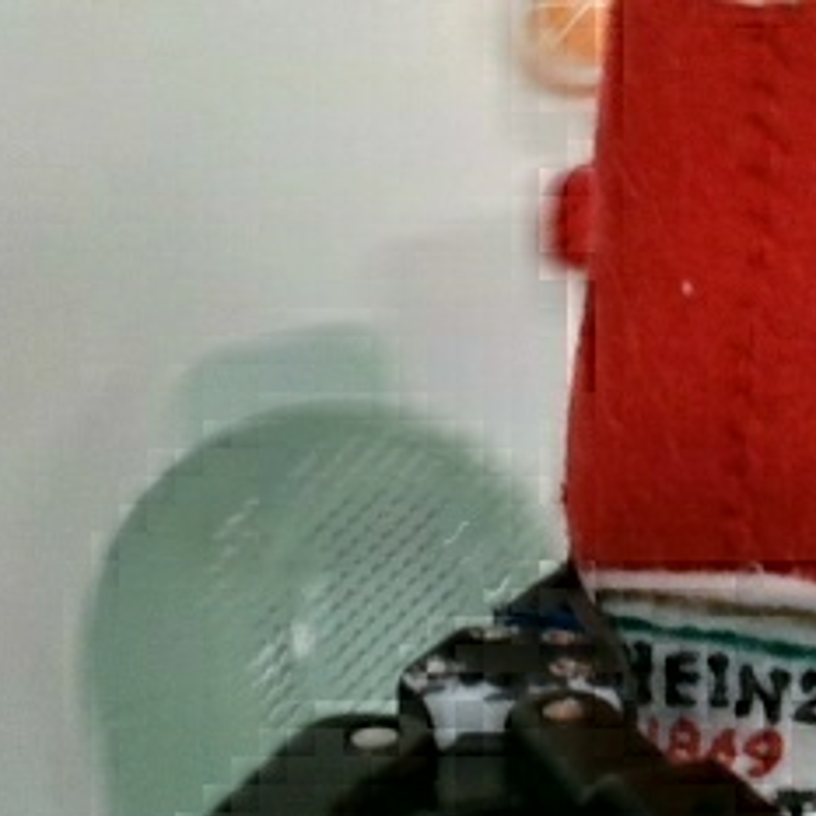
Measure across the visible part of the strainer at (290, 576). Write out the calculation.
Physical size ≈ 17.6 cm
Edges: (91, 699), (482, 458)
Size in pixels = √((482 − 91)² + (699 − 458)²) = 459 px
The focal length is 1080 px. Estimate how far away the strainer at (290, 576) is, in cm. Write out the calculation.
Depth = focal length × physical size ÷ size in pixels = 1080 × 17.6 ÷ 459 = 41.4 cm
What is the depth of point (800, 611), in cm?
13.6
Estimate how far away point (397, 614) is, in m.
0.414
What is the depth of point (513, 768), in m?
0.107
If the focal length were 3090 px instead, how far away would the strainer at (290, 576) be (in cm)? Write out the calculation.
Depth = focal length × physical size ÷ size in pixels = 3090 × 17.6 ÷ 459 = 118.5 cm
